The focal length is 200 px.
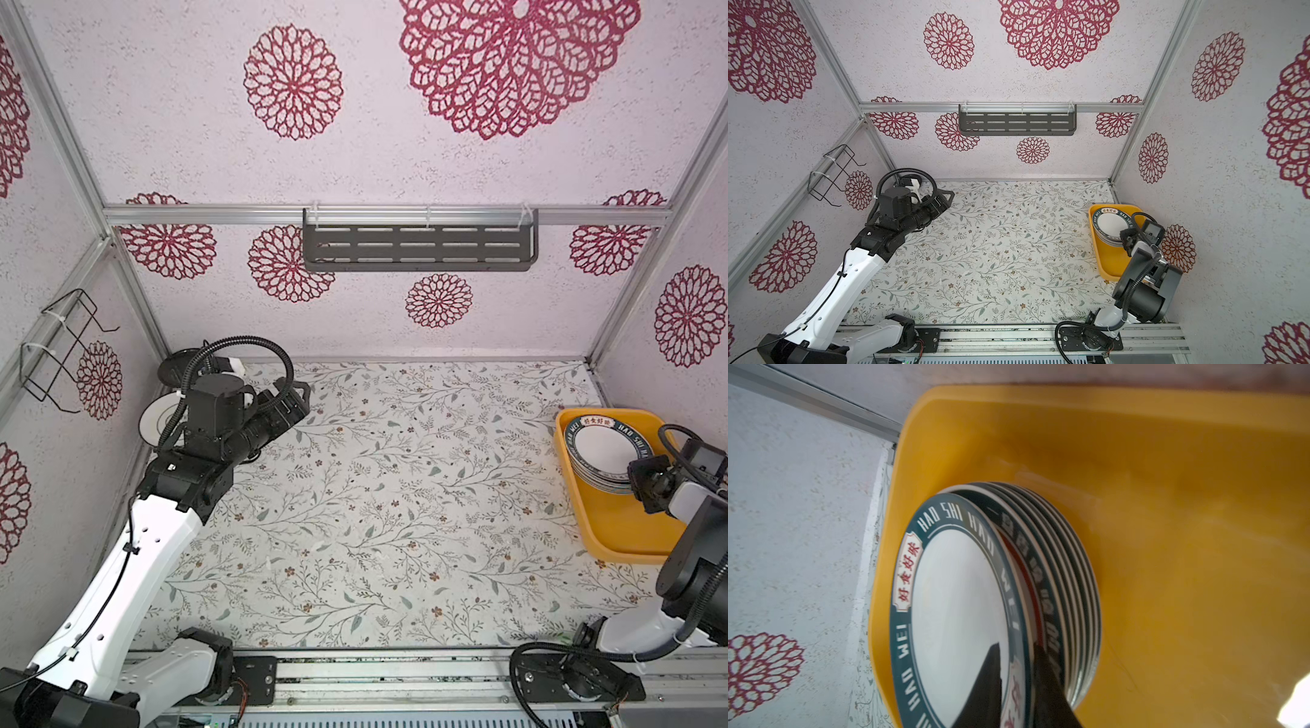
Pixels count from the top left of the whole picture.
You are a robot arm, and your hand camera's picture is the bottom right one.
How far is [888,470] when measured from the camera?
354 millimetres

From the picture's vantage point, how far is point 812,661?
438mm

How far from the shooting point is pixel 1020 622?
8.2 centimetres

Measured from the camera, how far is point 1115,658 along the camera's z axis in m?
0.130

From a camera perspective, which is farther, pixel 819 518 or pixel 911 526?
pixel 819 518

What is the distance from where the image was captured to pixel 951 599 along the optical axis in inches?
5.83

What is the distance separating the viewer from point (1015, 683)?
83 millimetres

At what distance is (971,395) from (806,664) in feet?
2.039

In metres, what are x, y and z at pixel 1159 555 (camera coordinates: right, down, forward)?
(0.080, 0.008, 0.114)

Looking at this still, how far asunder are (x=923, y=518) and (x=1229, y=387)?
16.4cm

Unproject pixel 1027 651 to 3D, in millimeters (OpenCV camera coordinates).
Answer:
(4, 41, 80)

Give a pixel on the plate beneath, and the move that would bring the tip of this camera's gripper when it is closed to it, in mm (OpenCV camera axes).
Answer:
[1037, 578], offset (11, -34, 1)

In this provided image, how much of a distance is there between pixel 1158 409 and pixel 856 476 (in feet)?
1.567

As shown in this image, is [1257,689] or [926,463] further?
[926,463]

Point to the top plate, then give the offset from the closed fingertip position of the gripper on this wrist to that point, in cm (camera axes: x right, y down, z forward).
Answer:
(958,615), offset (-4.1, -0.1, 4.9)

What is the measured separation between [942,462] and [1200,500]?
17.7cm

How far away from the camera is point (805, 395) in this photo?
280 millimetres

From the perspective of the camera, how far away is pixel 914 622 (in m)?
0.182

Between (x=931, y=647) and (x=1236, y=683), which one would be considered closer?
(x=1236, y=683)
